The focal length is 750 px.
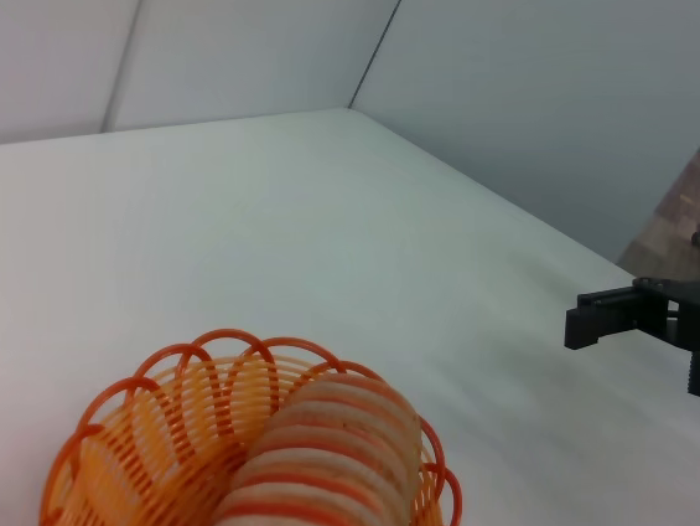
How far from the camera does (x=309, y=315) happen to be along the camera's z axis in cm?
44.2

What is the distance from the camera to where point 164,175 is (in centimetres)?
51.3

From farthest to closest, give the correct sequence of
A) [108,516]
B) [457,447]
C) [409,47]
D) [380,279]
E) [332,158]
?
1. [409,47]
2. [332,158]
3. [380,279]
4. [457,447]
5. [108,516]

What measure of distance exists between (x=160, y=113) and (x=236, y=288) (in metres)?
0.21

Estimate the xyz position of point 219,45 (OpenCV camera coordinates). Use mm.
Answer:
(-102, -171, 592)

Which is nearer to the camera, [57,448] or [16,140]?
[57,448]

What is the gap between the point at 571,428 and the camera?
0.47 meters

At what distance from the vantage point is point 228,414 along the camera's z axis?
30.9 centimetres

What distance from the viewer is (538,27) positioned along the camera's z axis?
79.6cm

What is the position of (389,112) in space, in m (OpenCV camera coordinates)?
(0.046, -0.174, 0.872)

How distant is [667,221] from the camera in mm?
4048

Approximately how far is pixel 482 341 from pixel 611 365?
122 mm

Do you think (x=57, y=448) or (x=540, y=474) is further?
(x=540, y=474)

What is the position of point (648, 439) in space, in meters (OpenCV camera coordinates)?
(0.192, 0.114, 0.497)

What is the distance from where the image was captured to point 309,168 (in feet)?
2.12

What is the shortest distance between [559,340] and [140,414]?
0.37 metres

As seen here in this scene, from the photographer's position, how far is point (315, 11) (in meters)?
0.69

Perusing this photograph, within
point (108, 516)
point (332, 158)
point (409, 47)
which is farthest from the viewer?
point (409, 47)

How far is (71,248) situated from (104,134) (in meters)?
0.16

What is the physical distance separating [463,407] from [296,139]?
347 mm

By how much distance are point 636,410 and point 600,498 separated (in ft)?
0.42

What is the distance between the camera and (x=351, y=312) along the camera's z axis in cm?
46.8
